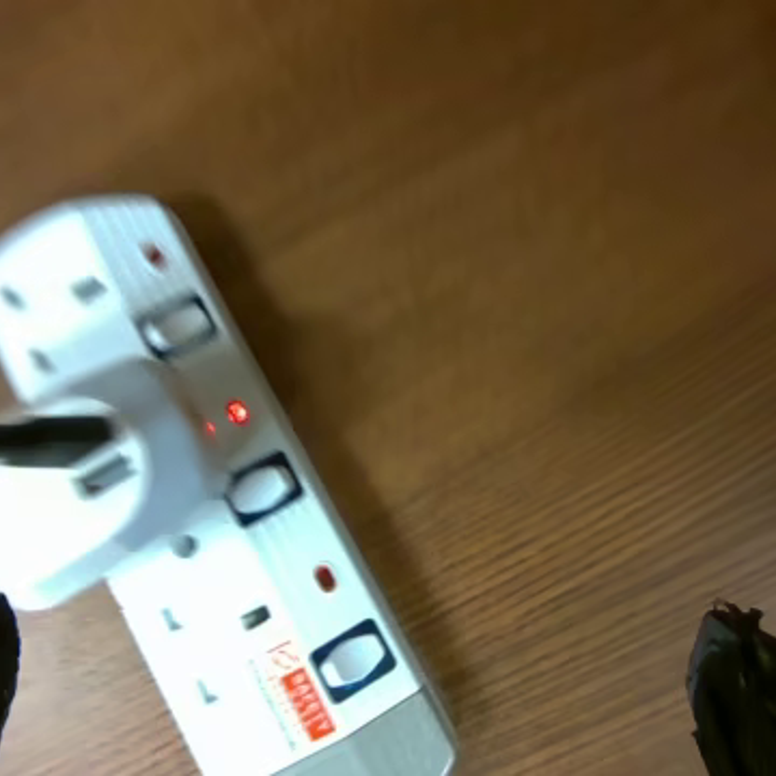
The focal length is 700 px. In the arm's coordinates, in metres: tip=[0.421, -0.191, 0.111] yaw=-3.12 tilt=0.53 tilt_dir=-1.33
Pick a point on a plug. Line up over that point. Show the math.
Plug: at (63, 514)
Spot straight below the gripper: (404, 534)
Offset right in the image ~ -0.080 m
Offset up in the image ~ 0.010 m
Image right, in the arm's axes = (cos(yaw), sin(yaw)) = (cos(-3.12), sin(-3.12)) = (-1.000, -0.022)
Image up, in the arm's axes = (-sin(yaw), cos(yaw)) = (0.022, -1.000)
Move = offset right * image right + offset up * image up = -0.080 * (-1.000, -0.022) + 0.010 * (0.022, -1.000) = (0.080, -0.008) m
Goal = tip + move = (0.421, -0.191) + (0.080, -0.008) = (0.501, -0.199) m
Length of the move = sqrt(0.080**2 + (-0.008)**2) = 0.080 m
Lined up to begin with (within 0.02 m)? 0.080 >= 0.02, so no
